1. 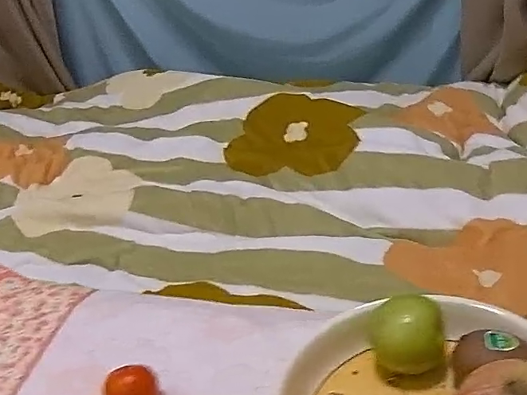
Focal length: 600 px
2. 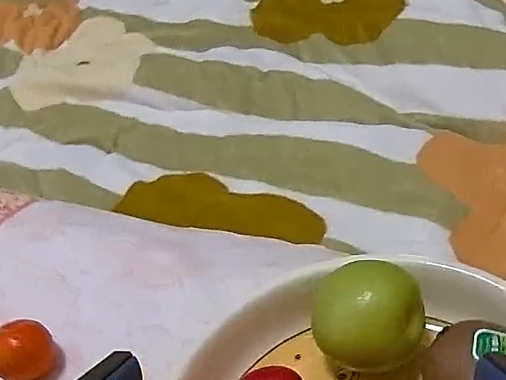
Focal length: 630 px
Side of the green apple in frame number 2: right.
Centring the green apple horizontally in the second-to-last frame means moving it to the left.
